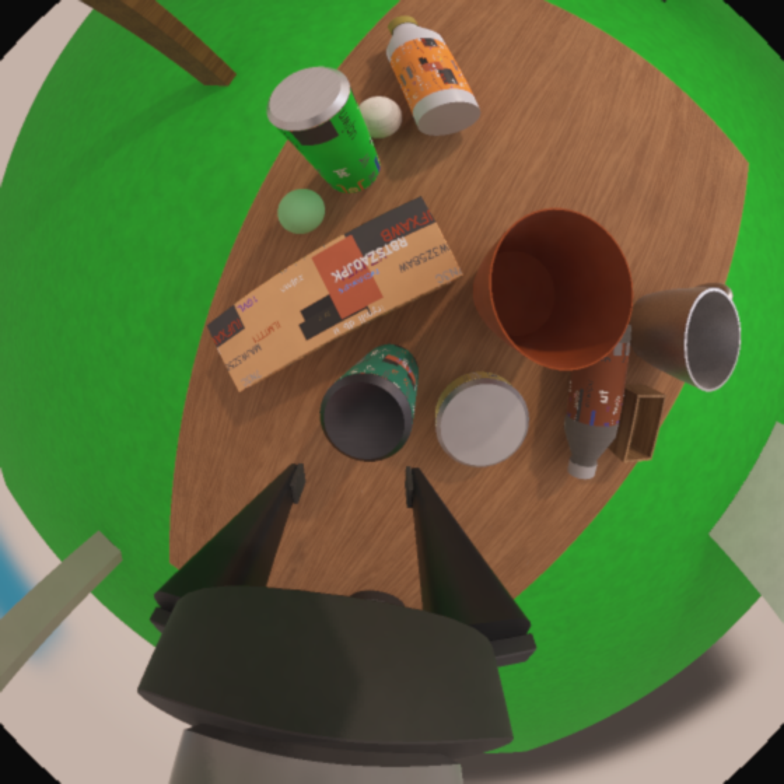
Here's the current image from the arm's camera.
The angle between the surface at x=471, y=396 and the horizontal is 0°.
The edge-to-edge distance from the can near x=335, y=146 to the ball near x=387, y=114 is 0.007 m.
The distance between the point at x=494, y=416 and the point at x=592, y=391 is 0.091 m.
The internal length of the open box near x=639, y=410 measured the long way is 0.066 m.
